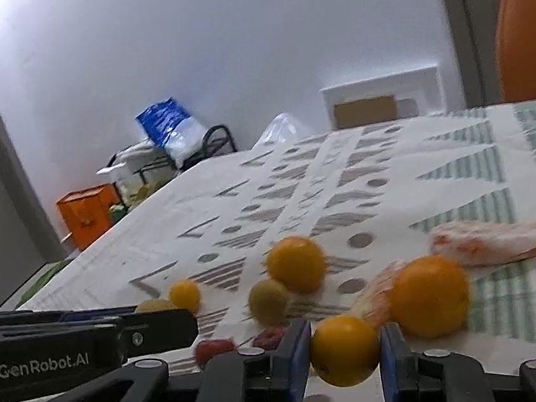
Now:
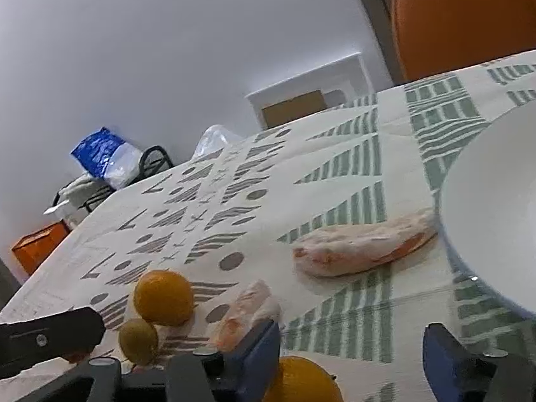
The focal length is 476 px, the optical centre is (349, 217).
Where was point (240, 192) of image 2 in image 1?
[358, 178]
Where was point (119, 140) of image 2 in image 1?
[185, 113]
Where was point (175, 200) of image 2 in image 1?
[281, 176]
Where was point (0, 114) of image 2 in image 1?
[67, 68]
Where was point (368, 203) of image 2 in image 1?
[497, 206]
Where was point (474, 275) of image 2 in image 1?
out of view
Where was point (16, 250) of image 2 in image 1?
[60, 204]
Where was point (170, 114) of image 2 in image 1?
[241, 96]
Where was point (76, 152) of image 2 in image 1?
[141, 118]
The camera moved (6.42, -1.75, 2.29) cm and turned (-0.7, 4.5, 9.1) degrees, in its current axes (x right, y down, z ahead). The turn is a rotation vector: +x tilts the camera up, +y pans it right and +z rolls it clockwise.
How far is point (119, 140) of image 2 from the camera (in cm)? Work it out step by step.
Same point in image 1: (185, 113)
Lens distortion: too large to triangulate
Estimated depth ≈ 194.0 cm
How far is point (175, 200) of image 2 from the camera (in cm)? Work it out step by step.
Same point in image 1: (281, 176)
Lens distortion: too large to triangulate
Estimated depth ≈ 48.2 cm
